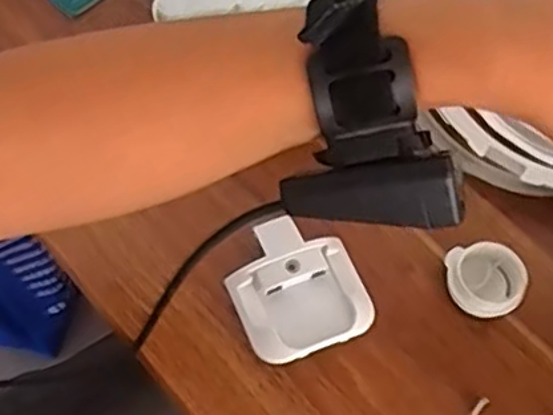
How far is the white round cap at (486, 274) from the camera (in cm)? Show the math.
Endpoints: (445, 279), (528, 279)
Real span: about 4.7 cm
Span in pixels = 528 - 445 = 83 px
Focal length: about 750 px
Distance = focal length * real span / span in pixels = 750 * 4.7 / 83 = 42.5 cm
